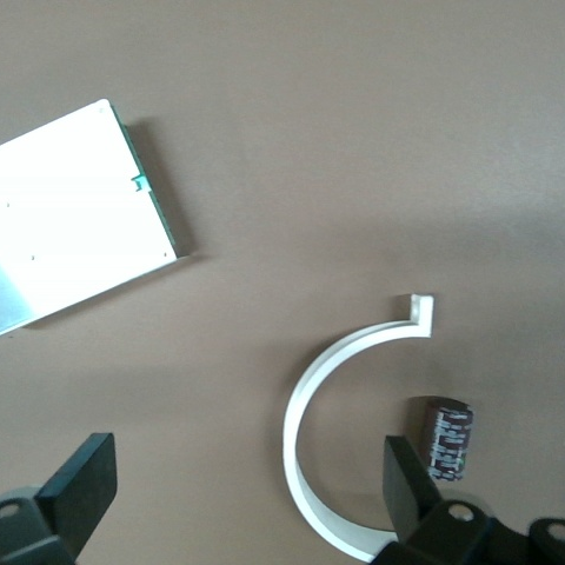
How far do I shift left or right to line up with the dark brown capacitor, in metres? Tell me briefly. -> Just about 0.116 m to the right.
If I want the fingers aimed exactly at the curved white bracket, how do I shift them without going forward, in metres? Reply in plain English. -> Needs 0.067 m to the right and 0.123 m down to point at the curved white bracket.
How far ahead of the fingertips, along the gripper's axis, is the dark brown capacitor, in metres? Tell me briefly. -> Around 0.118 m forward.
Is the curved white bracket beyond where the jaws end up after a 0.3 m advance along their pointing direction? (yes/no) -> no
